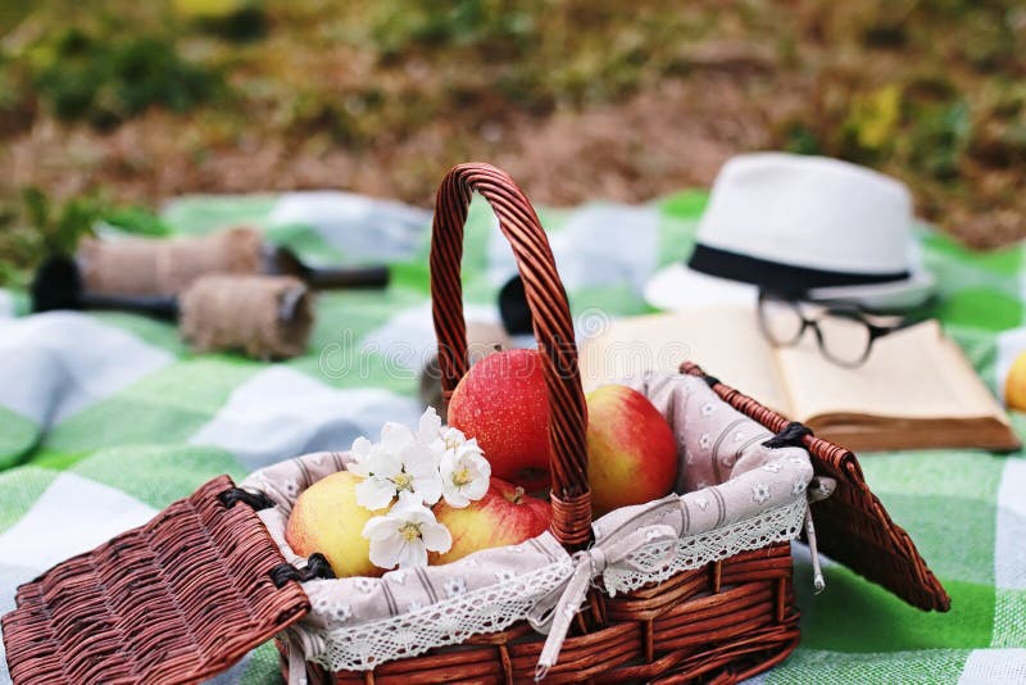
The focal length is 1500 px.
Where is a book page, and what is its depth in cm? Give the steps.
Pixel: (890, 380)
Endpoints: (782, 372), (985, 388)
Span in pixels = √((985 − 782)² + (388 − 372)²) = 204 px
True span ≈ 16.0 cm
Depth = focal length × true span / span in pixels = 1500 × 16.0 / 204 = 117.6 cm
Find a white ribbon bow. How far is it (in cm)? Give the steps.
Pixel: (580, 583)
Endpoints: (535, 679), (655, 524)
Span in pixels = √((655 − 535)² + (679 − 524)²) = 196 px
True span ≈ 10.8 cm
Depth = focal length × true span / span in pixels = 1500 × 10.8 / 196 = 82.7 cm
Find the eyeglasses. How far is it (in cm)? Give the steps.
Pixel: (827, 325)
Endpoints: (759, 314), (916, 322)
Span in pixels = √((916 − 759)² + (322 − 314)²) = 157 px
True span ≈ 13.3 cm
Depth = focal length × true span / span in pixels = 1500 × 13.3 / 157 = 127.1 cm
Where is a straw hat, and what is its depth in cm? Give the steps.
Pixel: (799, 237)
Endpoints: (650, 279), (909, 230)
Span in pixels = √((909 − 650)² + (279 − 230)²) = 264 px
True span ≈ 23.5 cm
Depth = focal length × true span / span in pixels = 1500 × 23.5 / 264 = 133.5 cm
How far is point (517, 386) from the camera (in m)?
0.879
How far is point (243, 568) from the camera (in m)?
0.836
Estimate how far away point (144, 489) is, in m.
1.064
